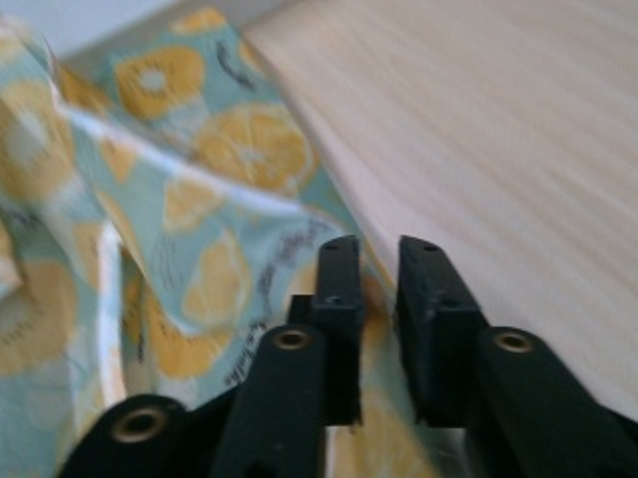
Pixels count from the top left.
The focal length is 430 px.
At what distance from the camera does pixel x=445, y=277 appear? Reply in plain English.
Pixel x=445, y=277 lies at roughly 83 mm from the camera.
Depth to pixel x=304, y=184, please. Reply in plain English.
Pixel x=304, y=184 sits 166 mm from the camera.
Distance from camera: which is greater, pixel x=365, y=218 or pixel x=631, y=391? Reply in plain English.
For pixel x=365, y=218 versus pixel x=631, y=391, the deeper object is pixel x=365, y=218.
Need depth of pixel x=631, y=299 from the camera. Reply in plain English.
Pixel x=631, y=299 sits 154 mm from the camera.
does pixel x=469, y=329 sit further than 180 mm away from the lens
no
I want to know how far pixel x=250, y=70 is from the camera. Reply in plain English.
Pixel x=250, y=70 sits 192 mm from the camera.
